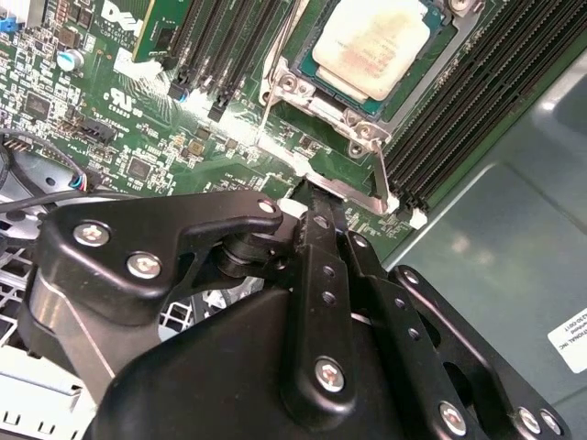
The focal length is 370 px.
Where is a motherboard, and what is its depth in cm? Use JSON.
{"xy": [373, 100], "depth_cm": 18.1}
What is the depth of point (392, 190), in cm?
20.2
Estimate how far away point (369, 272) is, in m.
0.110
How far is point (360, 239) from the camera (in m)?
0.135
